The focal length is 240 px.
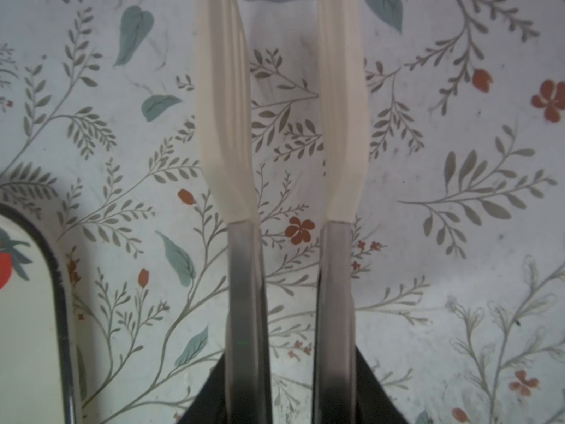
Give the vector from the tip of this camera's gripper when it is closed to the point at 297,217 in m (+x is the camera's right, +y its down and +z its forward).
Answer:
(0.005, -0.046, 0.027)

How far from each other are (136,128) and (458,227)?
0.174 metres

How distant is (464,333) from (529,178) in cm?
7.5

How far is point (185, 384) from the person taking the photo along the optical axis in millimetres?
139

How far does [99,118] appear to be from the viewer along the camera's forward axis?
0.136m

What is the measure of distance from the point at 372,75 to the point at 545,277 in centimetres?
12.1

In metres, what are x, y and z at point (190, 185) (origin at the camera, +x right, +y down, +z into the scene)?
(-0.050, -0.014, 0.131)

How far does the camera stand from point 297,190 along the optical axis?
12.2cm

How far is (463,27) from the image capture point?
0.105 m

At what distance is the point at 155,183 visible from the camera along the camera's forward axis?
5.26 inches

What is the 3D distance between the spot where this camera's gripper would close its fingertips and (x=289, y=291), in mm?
32

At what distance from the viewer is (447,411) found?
4.61 inches

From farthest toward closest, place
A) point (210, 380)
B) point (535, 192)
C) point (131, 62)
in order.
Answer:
point (131, 62)
point (535, 192)
point (210, 380)

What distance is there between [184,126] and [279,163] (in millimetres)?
56

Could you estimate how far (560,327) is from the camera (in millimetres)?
107

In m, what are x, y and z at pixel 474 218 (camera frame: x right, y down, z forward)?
(0.092, 0.003, 0.109)

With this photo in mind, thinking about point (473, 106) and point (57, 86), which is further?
point (57, 86)

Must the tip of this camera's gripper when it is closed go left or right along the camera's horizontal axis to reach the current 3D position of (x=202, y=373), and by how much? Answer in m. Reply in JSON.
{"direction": "left", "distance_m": 0.048}

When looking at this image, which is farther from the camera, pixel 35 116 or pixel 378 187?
pixel 35 116

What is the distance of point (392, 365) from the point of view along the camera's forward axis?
120 millimetres

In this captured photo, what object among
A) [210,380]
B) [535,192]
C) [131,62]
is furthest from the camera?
[131,62]

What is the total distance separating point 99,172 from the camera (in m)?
0.138

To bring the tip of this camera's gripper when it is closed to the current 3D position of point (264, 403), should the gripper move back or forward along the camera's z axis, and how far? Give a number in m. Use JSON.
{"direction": "back", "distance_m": 0.031}

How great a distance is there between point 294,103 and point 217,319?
0.379 feet

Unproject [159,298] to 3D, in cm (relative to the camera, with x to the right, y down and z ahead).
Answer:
(-6.9, 4.5, 13.8)

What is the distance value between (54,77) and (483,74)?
0.226 metres

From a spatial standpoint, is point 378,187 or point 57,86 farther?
point 57,86
